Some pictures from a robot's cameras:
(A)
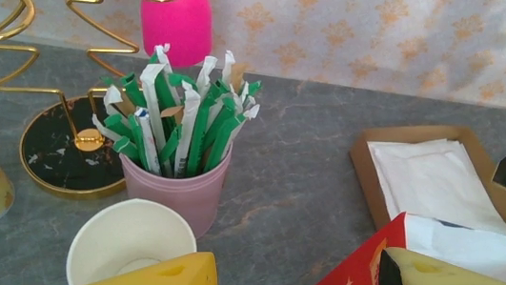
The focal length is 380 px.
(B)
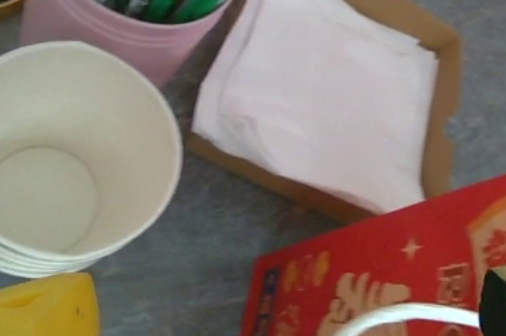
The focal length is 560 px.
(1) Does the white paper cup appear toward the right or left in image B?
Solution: left
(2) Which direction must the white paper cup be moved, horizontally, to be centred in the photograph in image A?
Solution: right
